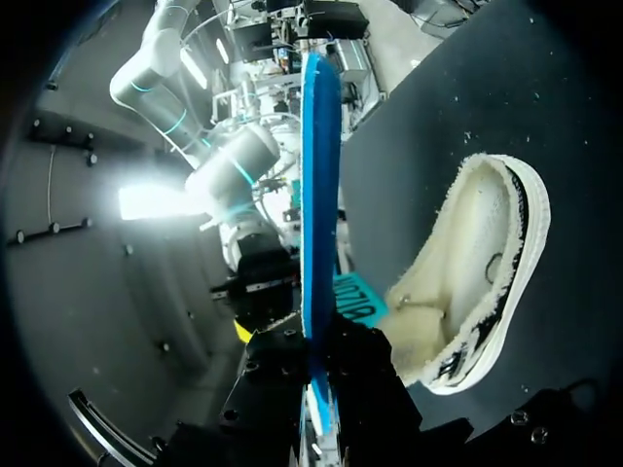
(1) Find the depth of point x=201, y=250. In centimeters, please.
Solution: 368.0 cm
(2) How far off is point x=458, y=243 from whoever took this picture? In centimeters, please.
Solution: 14.2 cm
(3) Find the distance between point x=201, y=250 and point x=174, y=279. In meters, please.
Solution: 1.030 m
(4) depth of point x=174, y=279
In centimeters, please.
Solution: 274.7 cm
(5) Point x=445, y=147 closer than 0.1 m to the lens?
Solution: no
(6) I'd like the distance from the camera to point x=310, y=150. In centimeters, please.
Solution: 5.9 cm
